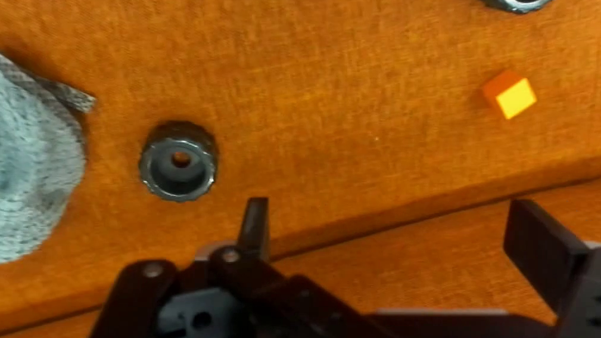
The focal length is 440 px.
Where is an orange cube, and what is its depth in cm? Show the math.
Position in the image: (511, 95)
Endpoints: (497, 75), (522, 113)
Apparent size = sqrt((522 - 497)^2 + (113 - 75)^2) = 45 px
Physical size: about 3.7 cm
Depth = focal length * physical size / apparent size = 440 * 3.7 / 45 = 36.2 cm
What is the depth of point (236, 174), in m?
0.366
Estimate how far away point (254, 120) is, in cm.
34.8
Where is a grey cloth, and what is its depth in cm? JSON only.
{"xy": [5, 164], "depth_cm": 29.2}
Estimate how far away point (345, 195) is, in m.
0.392
